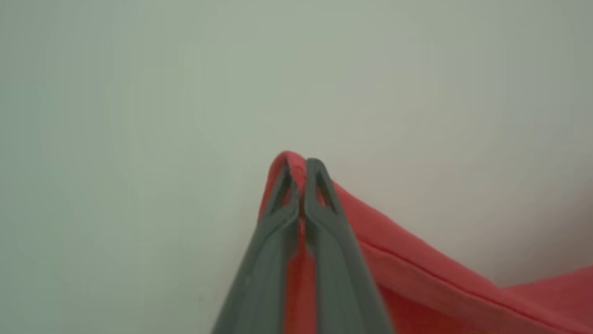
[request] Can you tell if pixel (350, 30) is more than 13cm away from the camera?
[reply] Yes.
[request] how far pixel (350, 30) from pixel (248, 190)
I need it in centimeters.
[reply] Best guess: 13.2cm.
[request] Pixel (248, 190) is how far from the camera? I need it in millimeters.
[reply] 192mm from the camera.
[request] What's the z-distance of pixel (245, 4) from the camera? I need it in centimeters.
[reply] 20.1cm.
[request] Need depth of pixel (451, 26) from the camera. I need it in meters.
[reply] Around 0.227m.
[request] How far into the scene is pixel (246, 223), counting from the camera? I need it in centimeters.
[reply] Approximately 19.6cm.
